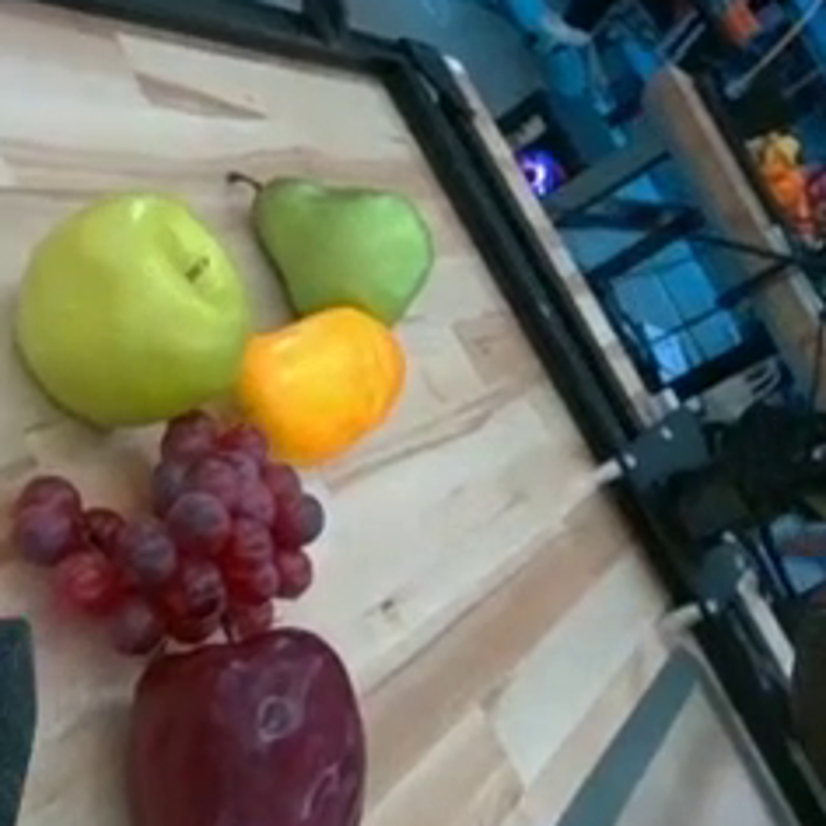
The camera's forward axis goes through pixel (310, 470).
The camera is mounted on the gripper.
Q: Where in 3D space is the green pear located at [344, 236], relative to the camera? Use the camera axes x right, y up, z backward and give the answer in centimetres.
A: (1.5, 10.6, -51.2)
